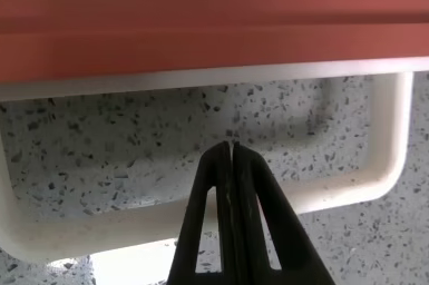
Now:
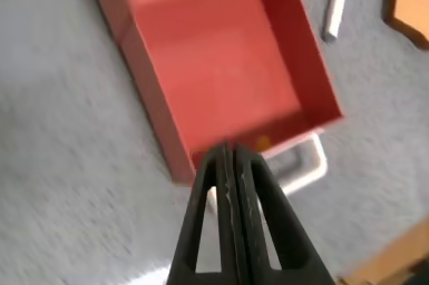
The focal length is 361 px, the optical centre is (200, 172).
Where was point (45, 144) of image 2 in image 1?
out of view
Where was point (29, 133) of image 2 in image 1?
out of view
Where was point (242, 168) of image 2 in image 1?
on the gripper
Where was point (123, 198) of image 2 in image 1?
out of view
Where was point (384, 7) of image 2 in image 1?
out of view
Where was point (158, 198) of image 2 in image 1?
out of view
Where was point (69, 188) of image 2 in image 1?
out of view
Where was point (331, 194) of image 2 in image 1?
out of view
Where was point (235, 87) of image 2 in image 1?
hidden
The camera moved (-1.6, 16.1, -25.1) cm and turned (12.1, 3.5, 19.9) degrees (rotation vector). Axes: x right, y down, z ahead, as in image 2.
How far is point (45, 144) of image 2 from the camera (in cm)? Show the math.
Match in image 1: out of view, so can't triangulate
Estimated depth ≈ 33.0 cm
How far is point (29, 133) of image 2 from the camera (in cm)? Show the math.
Match in image 1: out of view, so can't triangulate
Estimated depth ≈ 32.6 cm
